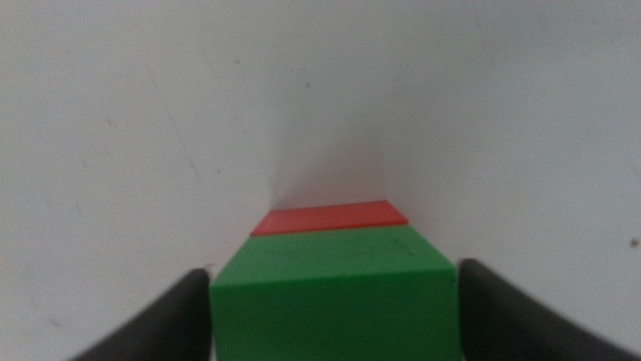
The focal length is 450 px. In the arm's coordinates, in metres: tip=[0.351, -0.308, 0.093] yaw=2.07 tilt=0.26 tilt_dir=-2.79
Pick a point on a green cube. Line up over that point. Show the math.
Green cube: pixel (336, 295)
Spot straight below the gripper: (335, 299)
Offset right in the image ≈ -0.002 m
Offset up in the image ≈ 0.008 m
Image right, in the arm's axes = (cos(yaw), sin(yaw)) = (cos(2.07), sin(2.07)) = (-0.479, 0.878)
Image up, in the arm's axes = (-sin(yaw), cos(yaw)) = (-0.878, -0.479)
Move = offset right * image right + offset up * image up = -0.002 * (-0.479, 0.878) + 0.008 * (-0.878, -0.479) = (-0.006, -0.006) m
New position = tip + move = (0.351, -0.308) + (-0.006, -0.006) = (0.345, -0.314) m
Length of the move = sqrt((-0.006)^2 + (-0.006)^2) = 0.008 m
Lined up already (within 0.02 m)? 0.008 < 0.02, so yes
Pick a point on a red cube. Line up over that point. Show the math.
Red cube: pixel (329, 217)
Spot straight below the gripper: (335, 299)
Offset right in the image ≈ 0.002 m
Offset up in the image ≈ 0.012 m
Image right, in the arm's axes = (cos(yaw), sin(yaw)) = (cos(2.07), sin(2.07)) = (-0.479, 0.878)
Image up, in the arm's axes = (-sin(yaw), cos(yaw)) = (-0.878, -0.479)
Move = offset right * image right + offset up * image up = 0.002 * (-0.479, 0.878) + 0.012 * (-0.878, -0.479) = (-0.011, -0.004) m
New position = tip + move = (0.351, -0.308) + (-0.011, -0.004) = (0.340, -0.312) m
Length of the move = sqrt((-0.011)^2 + (-0.004)^2) = 0.012 m
Lined up already (within 0.02 m)? 0.012 < 0.02, so yes
